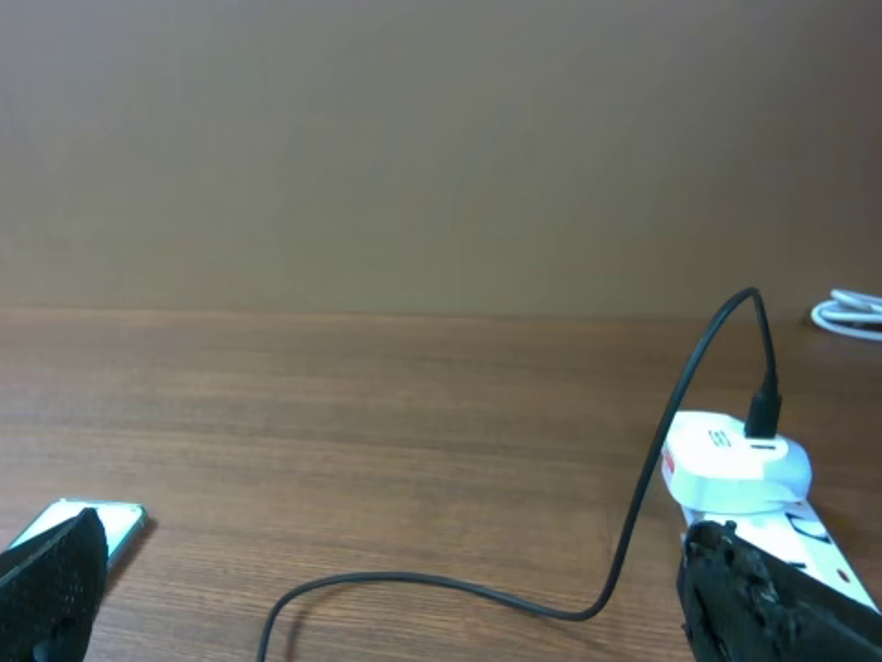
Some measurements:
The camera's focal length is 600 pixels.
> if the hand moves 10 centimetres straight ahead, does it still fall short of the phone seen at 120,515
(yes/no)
yes
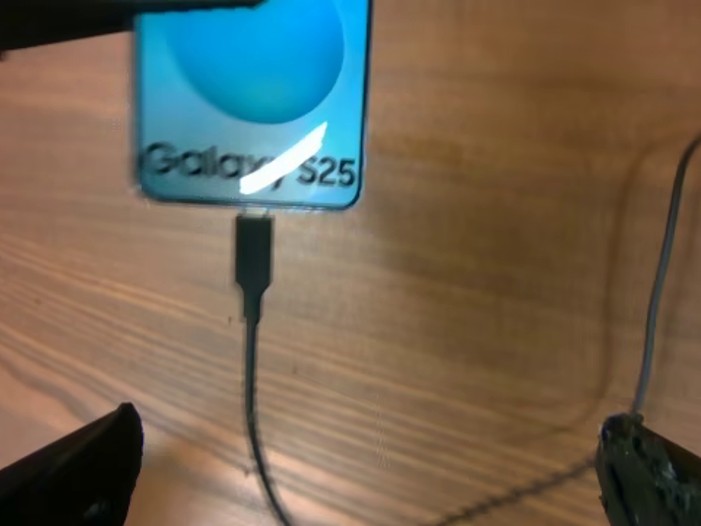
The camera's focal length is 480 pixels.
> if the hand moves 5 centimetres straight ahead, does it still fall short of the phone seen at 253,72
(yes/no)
yes
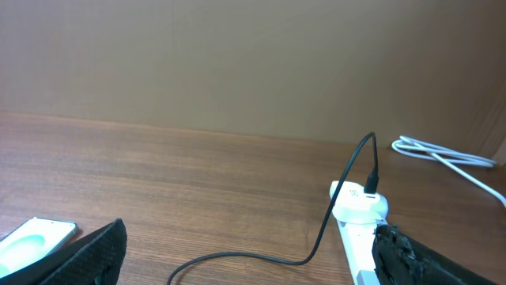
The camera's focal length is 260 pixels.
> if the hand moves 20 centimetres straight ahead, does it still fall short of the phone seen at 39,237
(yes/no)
no
